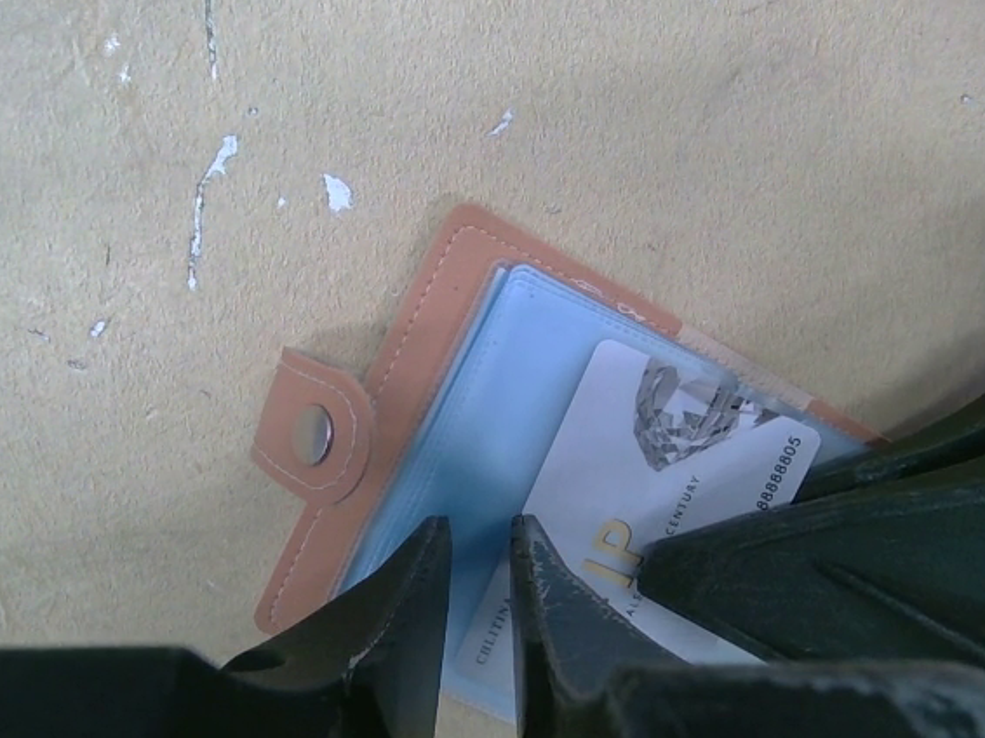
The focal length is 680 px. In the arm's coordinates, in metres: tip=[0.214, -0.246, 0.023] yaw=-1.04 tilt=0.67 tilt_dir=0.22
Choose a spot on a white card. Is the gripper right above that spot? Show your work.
White card: at (660, 455)
Where the gripper would land: (477, 527)
Offset right in the picture ≈ 0.040 m
Offset up in the picture ≈ 0.016 m
Picture right, in the arm's axes = (cos(yaw), sin(yaw)) = (cos(-1.04), sin(-1.04)) = (0.506, -0.862)
Picture up, in the arm's axes = (-sin(yaw), cos(yaw)) = (0.862, 0.506)
Move = offset right × picture right + offset up × picture up = 0.040 × (0.506, -0.862) + 0.016 × (0.862, 0.506) = (0.034, -0.026) m
New position = tip + move = (0.214, -0.246) + (0.034, -0.026) = (0.248, -0.272) m
Length of the move = √(0.034² + (-0.026)²) = 0.043 m
Lined up (within 0.02 m)? 0.043 ≥ 0.02, so no
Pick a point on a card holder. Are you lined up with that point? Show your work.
Card holder: at (448, 429)
Where the gripper would land: (477, 527)
Offset right in the picture ≈ -0.006 m
Offset up in the picture ≈ 0.023 m
Picture right, in the arm's axes = (cos(yaw), sin(yaw)) = (cos(-1.04), sin(-1.04)) = (0.506, -0.862)
Picture up, in the arm's axes = (-sin(yaw), cos(yaw)) = (0.862, 0.506)
Move = offset right × picture right + offset up × picture up = -0.006 × (0.506, -0.862) + 0.023 × (0.862, 0.506) = (0.017, 0.017) m
New position = tip + move = (0.214, -0.246) + (0.017, 0.017) = (0.231, -0.229) m
Length of the move = √(0.017² + 0.017²) = 0.024 m
Lined up (within 0.02 m)? 0.024 ≥ 0.02, so no
